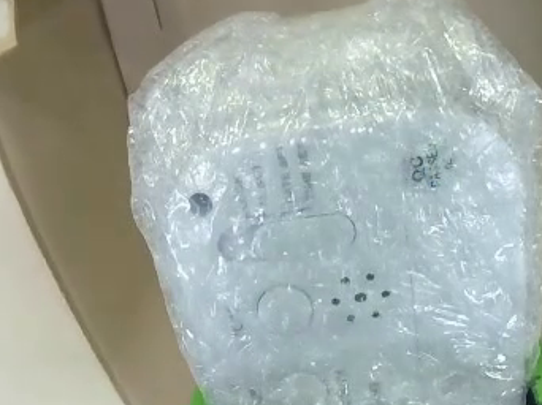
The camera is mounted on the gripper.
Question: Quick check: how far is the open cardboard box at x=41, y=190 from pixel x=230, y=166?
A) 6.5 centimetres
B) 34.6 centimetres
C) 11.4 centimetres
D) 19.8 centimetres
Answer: D

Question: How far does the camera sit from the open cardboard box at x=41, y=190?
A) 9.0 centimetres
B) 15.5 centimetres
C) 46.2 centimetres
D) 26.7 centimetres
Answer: D

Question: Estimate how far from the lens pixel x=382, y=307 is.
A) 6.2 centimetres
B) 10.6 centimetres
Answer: B

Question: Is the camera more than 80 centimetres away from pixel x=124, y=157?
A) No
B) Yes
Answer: A

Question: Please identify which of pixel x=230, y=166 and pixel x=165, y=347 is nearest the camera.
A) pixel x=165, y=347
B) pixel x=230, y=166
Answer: B

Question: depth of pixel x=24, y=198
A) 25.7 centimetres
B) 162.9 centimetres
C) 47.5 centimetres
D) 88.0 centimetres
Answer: A

